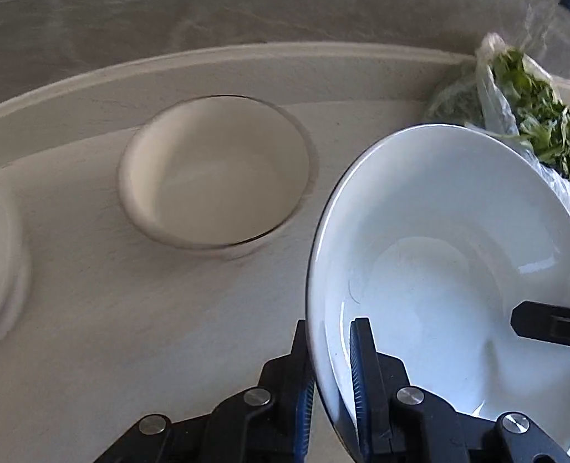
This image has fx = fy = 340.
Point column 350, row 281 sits 14.5 centimetres from the camera.
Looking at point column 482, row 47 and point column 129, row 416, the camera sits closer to point column 129, row 416.
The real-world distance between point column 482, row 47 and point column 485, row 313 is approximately 29.8 centimetres.
